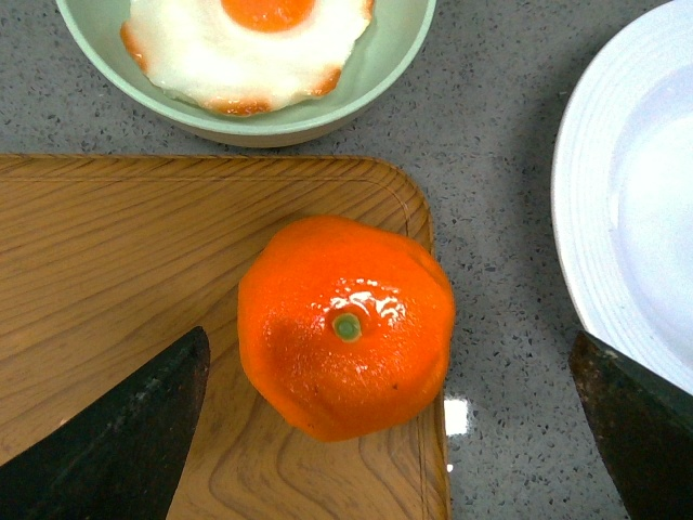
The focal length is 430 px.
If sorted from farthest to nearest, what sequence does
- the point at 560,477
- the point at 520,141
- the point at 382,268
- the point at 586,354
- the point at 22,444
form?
the point at 520,141
the point at 560,477
the point at 22,444
the point at 382,268
the point at 586,354

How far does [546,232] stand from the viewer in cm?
21.1

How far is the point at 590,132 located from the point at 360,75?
0.340ft

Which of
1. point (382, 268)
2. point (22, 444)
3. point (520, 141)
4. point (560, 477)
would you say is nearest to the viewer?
point (382, 268)

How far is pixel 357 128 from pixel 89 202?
0.402 ft

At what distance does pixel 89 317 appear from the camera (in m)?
0.169

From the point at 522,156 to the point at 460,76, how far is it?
52mm

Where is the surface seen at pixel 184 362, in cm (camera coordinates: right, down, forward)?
(-3.2, 1.9, 8.6)

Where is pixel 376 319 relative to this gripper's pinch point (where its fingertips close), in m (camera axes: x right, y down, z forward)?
(-0.002, -0.003, 0.022)

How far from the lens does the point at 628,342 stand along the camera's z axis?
17.5 cm

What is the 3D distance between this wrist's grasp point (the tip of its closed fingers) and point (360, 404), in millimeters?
31

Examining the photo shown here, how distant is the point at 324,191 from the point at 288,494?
0.125 meters

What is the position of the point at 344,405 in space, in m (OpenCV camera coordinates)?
(0.000, 0.040, 0.123)

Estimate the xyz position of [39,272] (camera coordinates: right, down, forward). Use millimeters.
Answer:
(-122, 2, 170)

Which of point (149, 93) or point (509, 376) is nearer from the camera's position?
point (149, 93)

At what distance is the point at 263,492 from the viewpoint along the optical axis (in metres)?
0.169

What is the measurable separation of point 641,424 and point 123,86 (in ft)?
0.539

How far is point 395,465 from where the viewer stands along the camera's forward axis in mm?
177

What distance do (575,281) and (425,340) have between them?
85 millimetres

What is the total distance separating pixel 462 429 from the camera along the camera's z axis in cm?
18.9

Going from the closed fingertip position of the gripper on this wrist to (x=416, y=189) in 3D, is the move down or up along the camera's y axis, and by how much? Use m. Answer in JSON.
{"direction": "up", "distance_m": 0.054}

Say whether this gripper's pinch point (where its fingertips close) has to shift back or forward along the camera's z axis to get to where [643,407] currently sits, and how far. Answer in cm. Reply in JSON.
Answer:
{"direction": "back", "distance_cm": 2.3}

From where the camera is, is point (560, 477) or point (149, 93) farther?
point (560, 477)

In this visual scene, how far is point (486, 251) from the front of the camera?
0.205 m

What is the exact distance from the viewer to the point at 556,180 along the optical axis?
0.179 metres

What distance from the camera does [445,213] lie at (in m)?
0.206

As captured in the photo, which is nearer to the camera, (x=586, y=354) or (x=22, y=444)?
(x=586, y=354)
